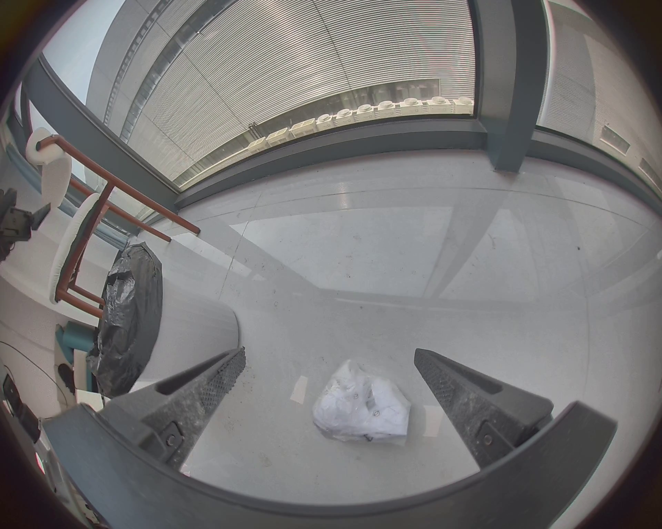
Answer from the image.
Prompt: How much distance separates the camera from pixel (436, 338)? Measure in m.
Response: 0.217

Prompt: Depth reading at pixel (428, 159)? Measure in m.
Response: 0.343

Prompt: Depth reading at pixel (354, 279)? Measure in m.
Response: 0.299

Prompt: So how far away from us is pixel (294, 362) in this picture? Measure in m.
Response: 0.280

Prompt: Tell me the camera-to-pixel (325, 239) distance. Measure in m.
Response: 0.356

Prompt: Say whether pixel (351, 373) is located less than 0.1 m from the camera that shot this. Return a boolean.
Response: false

